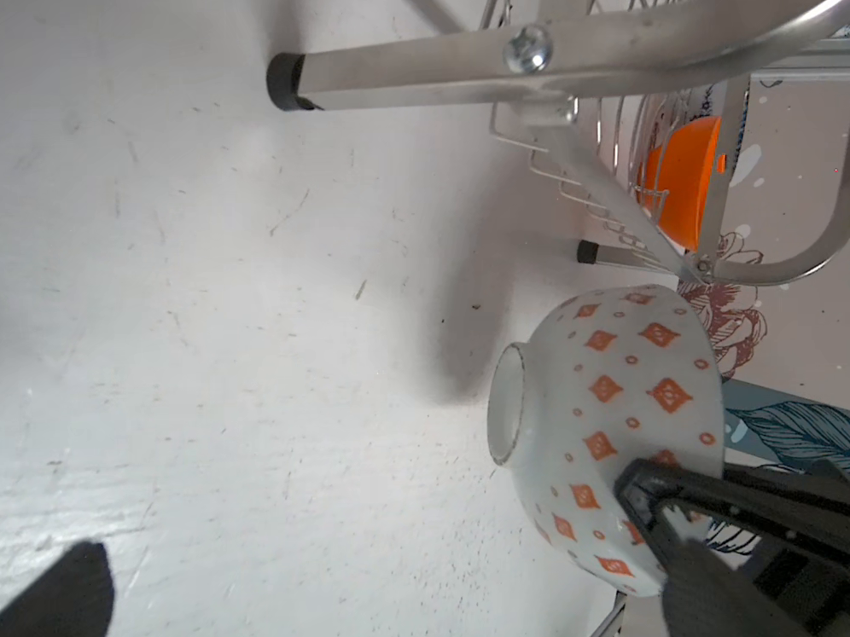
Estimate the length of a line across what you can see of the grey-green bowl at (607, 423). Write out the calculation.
Actual span: about 10.5 cm
Edge pixels: (542, 537), (676, 292)
Span in the image = sqrt((676 - 542)^2 + (537 - 292)^2) = 279 px
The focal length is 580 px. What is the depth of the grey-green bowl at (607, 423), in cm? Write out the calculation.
Depth = focal length * actual span / span in the image = 580 * 10.5 / 279 = 21.8 cm
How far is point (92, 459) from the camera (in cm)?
14.2
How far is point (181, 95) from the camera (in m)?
0.146
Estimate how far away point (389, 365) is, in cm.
24.1
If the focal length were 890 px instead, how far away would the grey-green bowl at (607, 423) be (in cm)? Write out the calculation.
Depth = focal length * actual span / span in the image = 890 * 10.5 / 279 = 33.5 cm
